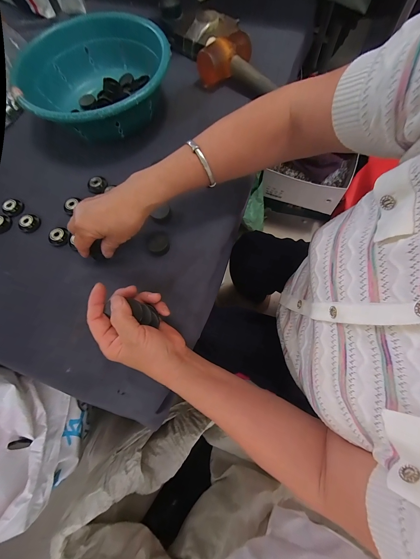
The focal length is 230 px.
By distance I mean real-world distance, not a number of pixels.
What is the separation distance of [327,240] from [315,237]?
2.6cm

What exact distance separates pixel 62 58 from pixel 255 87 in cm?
38.2

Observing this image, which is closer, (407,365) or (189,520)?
(407,365)

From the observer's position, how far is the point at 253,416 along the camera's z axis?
9.93 inches

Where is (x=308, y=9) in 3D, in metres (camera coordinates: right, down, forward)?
(0.275, -0.747, 0.673)

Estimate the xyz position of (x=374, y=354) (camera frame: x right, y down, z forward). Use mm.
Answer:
(138, 63, 190)

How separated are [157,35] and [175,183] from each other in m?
0.36

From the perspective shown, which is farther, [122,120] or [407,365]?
[122,120]

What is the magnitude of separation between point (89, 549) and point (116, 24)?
3.030ft

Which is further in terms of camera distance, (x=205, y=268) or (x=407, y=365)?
(x=205, y=268)

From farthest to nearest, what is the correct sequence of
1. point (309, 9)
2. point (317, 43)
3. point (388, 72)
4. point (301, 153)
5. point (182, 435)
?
1. point (317, 43)
2. point (309, 9)
3. point (182, 435)
4. point (301, 153)
5. point (388, 72)

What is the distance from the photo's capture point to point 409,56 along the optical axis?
0.17 metres

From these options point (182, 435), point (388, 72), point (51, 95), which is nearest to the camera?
point (388, 72)

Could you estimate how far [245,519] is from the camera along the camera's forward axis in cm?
33.8

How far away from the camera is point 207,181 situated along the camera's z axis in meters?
0.29

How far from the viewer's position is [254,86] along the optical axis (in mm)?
459

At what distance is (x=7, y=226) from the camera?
406 millimetres

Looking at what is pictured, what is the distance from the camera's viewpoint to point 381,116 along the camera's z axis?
0.638 feet

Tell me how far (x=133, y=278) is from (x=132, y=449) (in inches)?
11.99

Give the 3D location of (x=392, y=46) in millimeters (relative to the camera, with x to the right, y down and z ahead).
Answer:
(142, -181, 185)

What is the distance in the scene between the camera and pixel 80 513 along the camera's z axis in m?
0.35

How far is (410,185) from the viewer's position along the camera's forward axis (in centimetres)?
18.0

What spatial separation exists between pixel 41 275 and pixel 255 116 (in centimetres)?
36.8
